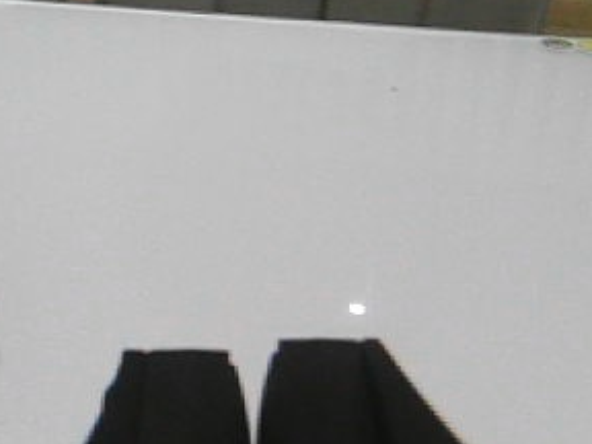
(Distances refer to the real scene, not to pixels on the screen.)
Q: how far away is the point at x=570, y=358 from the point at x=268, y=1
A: roughly 73.2 centimetres
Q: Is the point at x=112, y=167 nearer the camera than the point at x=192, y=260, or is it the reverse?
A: the point at x=192, y=260
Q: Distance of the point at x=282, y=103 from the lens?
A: roughly 71.5 centimetres
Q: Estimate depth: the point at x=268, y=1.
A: roughly 113.4 centimetres
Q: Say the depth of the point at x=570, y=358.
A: roughly 49.2 centimetres
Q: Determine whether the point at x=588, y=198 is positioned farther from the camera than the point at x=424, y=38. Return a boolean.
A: false
